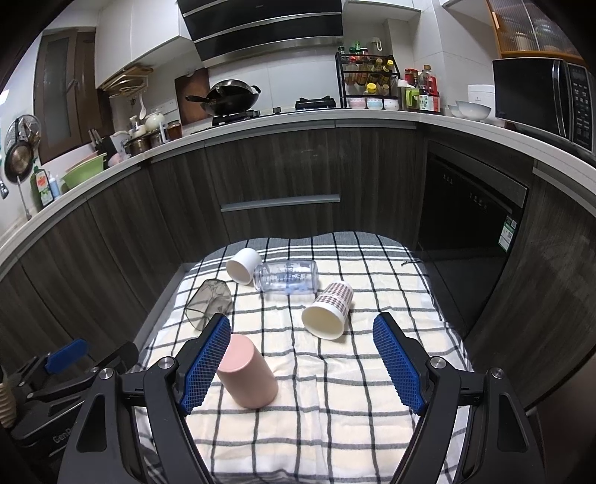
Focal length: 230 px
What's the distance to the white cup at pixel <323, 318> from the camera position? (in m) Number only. 0.350
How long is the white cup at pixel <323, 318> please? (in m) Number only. 0.103
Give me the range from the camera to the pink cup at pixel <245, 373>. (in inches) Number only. 9.1
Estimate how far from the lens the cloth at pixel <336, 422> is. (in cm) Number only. 24.6
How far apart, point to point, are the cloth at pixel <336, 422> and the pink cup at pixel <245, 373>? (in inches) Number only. 5.6
